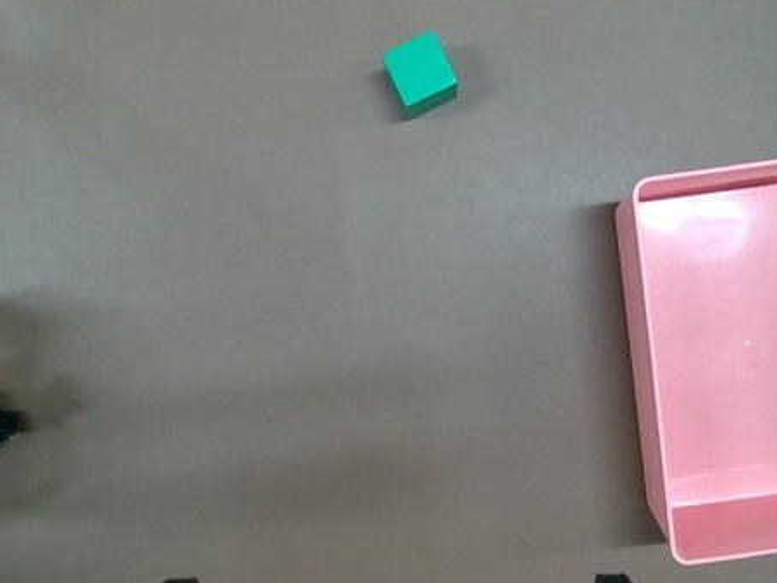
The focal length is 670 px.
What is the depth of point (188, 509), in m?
0.659
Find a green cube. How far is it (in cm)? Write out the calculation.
Pixel: (417, 64)
Opposite edges: (407, 43), (436, 106)
Apparent span = sqrt((436 - 407)^2 + (106 - 43)^2) = 69 px
Actual span: about 5.7 cm
Distance = focal length * actual span / apparent span = 670 * 5.7 / 69 = 55.3 cm
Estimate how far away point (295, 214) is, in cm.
62.7
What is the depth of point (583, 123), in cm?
61.3
